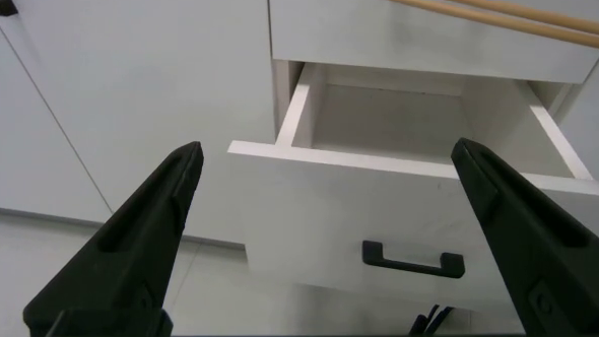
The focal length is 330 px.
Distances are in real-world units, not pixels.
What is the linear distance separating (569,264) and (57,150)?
728 millimetres

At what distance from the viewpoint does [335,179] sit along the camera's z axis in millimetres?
298

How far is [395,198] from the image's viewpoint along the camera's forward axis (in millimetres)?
304

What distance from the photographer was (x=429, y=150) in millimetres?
560

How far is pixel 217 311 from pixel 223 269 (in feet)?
0.289

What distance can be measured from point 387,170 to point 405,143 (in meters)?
0.310

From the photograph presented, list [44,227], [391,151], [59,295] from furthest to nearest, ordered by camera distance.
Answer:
[44,227]
[391,151]
[59,295]

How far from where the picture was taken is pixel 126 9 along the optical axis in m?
0.418

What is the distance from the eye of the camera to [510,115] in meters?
0.465

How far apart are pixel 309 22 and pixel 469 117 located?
378mm

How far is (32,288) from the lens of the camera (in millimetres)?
772

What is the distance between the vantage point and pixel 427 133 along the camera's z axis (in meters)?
0.589

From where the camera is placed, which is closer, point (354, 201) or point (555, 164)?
point (354, 201)

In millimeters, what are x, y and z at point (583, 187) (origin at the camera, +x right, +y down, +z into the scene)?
(234, 16, 271)

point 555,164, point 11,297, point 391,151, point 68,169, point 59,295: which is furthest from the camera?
point 11,297

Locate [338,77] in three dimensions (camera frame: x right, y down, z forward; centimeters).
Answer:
(7.7, -17.9, 66.2)

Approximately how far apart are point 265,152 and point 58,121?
1.513 feet

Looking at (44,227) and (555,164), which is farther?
(44,227)

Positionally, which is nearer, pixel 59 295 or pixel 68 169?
pixel 59 295

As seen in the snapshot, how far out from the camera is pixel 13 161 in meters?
0.651

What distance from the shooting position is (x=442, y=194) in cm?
29.0

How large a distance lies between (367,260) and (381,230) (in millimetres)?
36

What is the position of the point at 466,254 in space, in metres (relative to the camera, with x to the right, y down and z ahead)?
(0.170, 0.088, 0.336)
